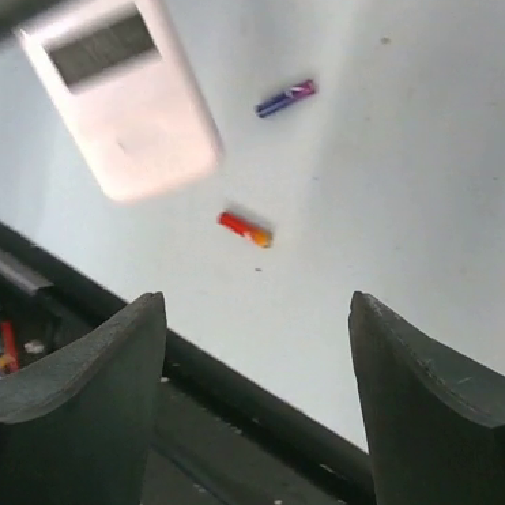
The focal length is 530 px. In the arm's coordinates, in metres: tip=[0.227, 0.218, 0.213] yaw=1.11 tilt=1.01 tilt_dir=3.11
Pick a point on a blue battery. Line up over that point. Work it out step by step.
Blue battery: at (304, 90)
Spot straight below the gripper: (444, 269)
Gap right in the picture ≈ -0.085 m
Gap up in the picture ≈ 0.114 m
Picture right, in the arm's axes = (cos(yaw), sin(yaw)) = (cos(1.11), sin(1.11)) = (0.445, 0.896)
Picture up, in the arm's axes = (-sin(yaw), cos(yaw)) = (-0.896, 0.445)
Move = gap right * picture right + gap up * picture up = -0.085 * (0.445, 0.896) + 0.114 * (-0.896, 0.445) = (-0.140, -0.025) m
Goal = tip + move = (0.227, 0.218) + (-0.140, -0.025) = (0.087, 0.193) m
Distance to move = sqrt((-0.140)^2 + (-0.025)^2) = 0.142 m
Lined up before the move (within 0.02 m)? 0.142 >= 0.02, so no
